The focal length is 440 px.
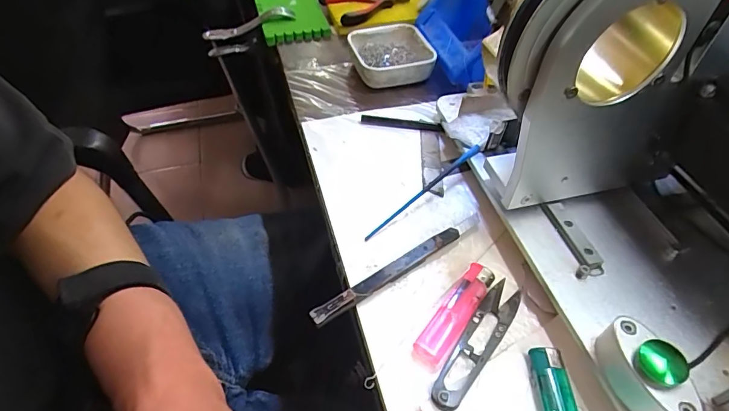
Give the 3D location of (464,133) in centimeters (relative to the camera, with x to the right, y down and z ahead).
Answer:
(8.8, -6.3, 38.5)

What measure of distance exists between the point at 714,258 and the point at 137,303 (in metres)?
0.37

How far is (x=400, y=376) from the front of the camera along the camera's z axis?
272 millimetres

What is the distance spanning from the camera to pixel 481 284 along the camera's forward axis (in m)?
0.30

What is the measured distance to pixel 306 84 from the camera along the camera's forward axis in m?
0.48

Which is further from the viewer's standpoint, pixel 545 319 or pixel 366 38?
pixel 366 38

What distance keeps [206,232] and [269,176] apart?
777mm

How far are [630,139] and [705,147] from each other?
4.1 centimetres

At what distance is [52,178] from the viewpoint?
0.29 m

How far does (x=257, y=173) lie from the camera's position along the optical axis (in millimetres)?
1268

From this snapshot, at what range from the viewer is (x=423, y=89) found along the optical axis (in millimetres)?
466

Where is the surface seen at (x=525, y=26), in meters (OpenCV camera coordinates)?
(0.080, -0.089, 0.218)

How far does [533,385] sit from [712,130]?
0.608 ft

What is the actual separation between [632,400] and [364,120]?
0.31 metres

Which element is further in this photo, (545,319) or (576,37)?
(545,319)

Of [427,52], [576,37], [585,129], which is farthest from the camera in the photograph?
[427,52]

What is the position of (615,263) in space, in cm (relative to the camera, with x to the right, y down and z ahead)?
(17.2, 4.0, 30.0)

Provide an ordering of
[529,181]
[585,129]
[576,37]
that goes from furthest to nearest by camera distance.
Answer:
[529,181]
[585,129]
[576,37]

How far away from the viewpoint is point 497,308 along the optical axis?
29.9 cm

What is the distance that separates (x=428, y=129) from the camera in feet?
1.40

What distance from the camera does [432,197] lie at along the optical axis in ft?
1.21

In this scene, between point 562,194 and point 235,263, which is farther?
point 235,263

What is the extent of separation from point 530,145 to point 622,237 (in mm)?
108
